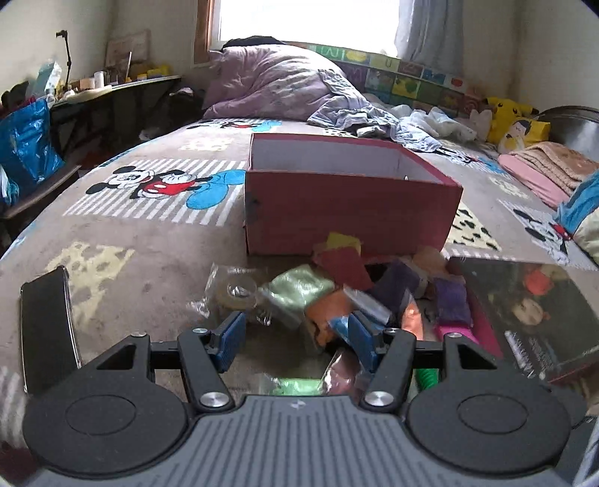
Operator: how far away is the surface at (335, 340) from the camera in this shot
Answer in centimetres. Digits only.
Robot: 24.3
Operator: The surface at (118, 177) to the surface at (109, 51), how far? Answer in centimetres. Digits only.
Robot: 178.0
Operator: What is the distance between the camera and the surface at (220, 296)? Answer in centimetres. Digits only.
Robot: 24.8
Operator: does the surface at (118, 177) exceed 90 centimetres in distance from the camera
Yes or no?
Robot: No
Operator: What's the z-distance of the surface at (109, 51) from the camera? Answer in centimetres. Digits only.
Robot: 130.0
